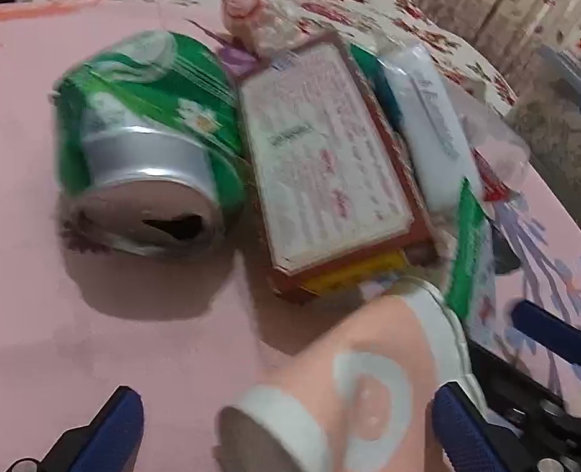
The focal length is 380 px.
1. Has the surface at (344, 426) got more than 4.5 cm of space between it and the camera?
Yes
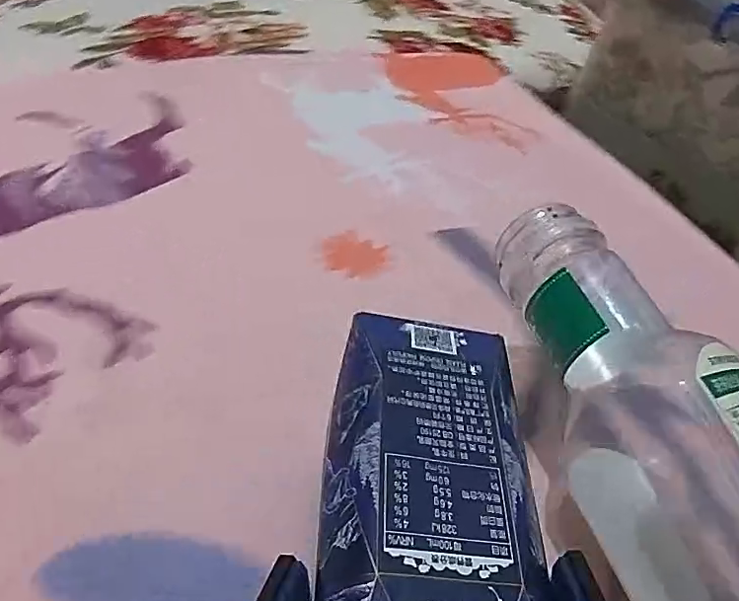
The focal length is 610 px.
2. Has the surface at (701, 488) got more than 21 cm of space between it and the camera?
No
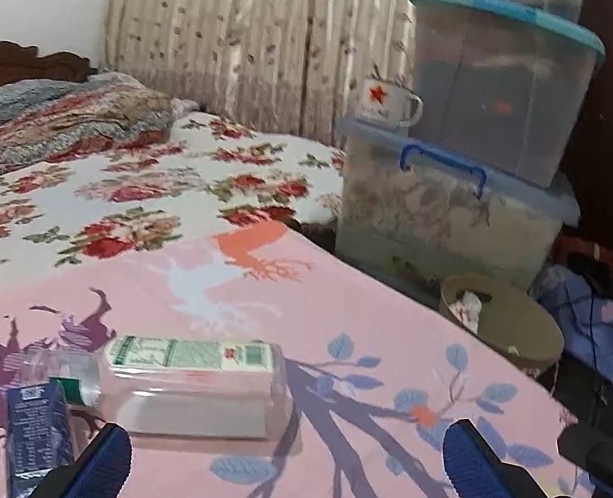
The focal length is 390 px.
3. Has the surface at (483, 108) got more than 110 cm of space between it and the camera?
No
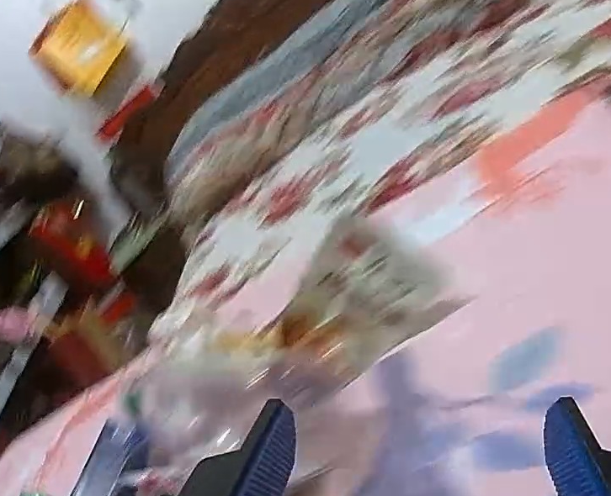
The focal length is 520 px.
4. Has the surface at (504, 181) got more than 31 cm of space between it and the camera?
Yes
